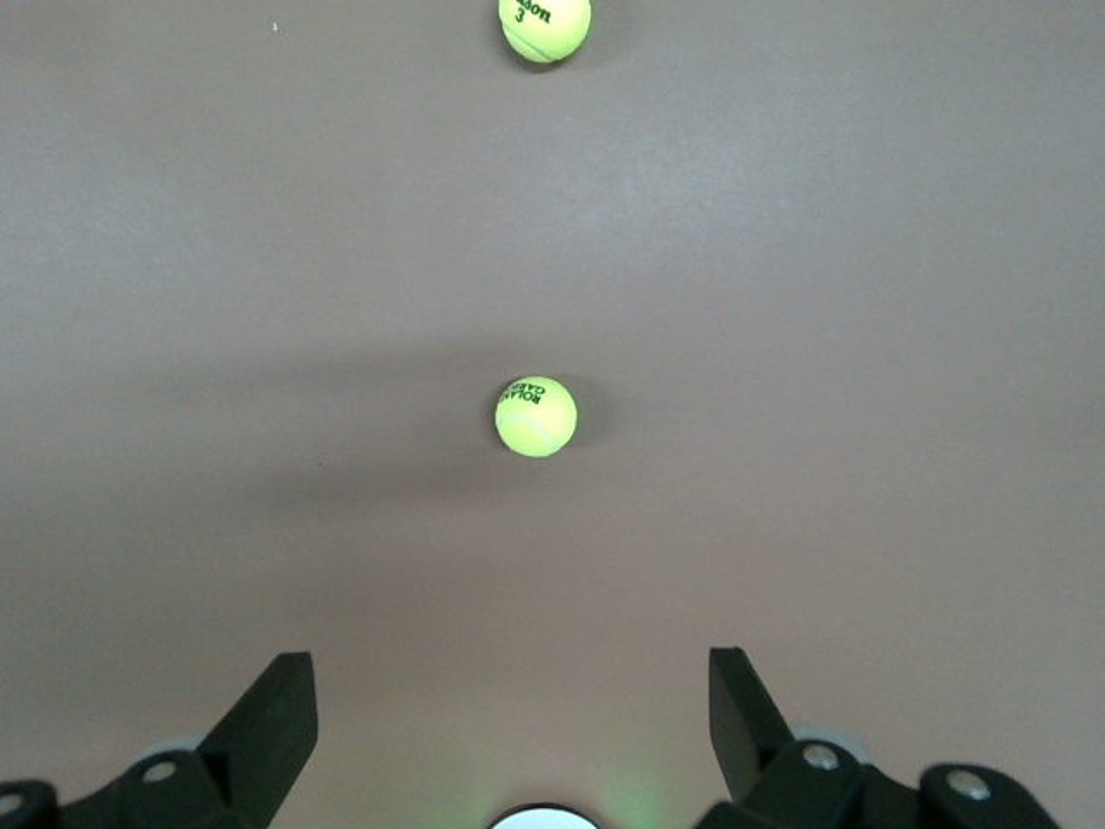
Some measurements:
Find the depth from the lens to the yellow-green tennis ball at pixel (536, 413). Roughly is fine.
Estimated at 54 cm.

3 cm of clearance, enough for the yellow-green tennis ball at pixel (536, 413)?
No.

